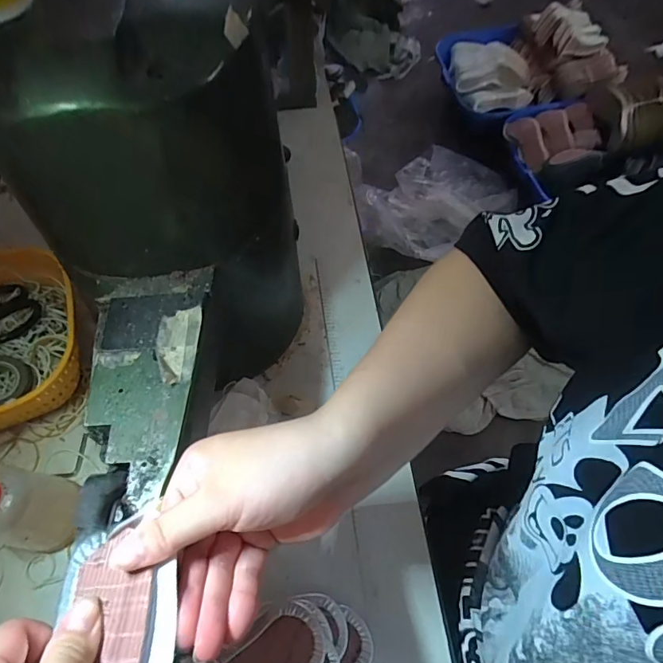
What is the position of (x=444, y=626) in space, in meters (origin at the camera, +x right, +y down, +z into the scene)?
(0.092, 0.247, 0.377)

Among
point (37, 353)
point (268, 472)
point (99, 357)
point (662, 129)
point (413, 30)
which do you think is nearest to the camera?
point (268, 472)

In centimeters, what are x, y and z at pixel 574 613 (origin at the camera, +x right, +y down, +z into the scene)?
(11.6, 13.7, 22.4)

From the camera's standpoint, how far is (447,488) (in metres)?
0.501

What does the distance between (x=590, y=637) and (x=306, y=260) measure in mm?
454

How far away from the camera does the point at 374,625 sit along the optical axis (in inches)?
14.79

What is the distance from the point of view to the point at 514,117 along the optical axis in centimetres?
149.6

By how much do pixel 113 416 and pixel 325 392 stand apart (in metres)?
0.248

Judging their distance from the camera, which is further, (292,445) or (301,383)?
(301,383)

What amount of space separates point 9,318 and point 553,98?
5.308 feet

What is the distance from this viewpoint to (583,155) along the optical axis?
137.3cm

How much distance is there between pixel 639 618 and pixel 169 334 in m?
0.291

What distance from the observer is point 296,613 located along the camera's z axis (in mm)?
325

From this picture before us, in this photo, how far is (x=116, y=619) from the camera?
8.21 inches

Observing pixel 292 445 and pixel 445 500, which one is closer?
pixel 292 445

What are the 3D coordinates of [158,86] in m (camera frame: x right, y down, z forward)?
(-0.095, -0.132, 0.242)

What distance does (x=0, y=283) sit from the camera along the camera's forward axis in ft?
1.588

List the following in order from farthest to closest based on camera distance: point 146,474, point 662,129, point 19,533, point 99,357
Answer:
point 662,129 > point 19,533 > point 99,357 > point 146,474

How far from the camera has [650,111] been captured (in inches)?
50.99

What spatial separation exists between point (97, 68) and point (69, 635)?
27.7 centimetres

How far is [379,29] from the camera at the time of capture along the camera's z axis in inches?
72.37

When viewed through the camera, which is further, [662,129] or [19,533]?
[662,129]

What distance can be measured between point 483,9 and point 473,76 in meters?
0.697
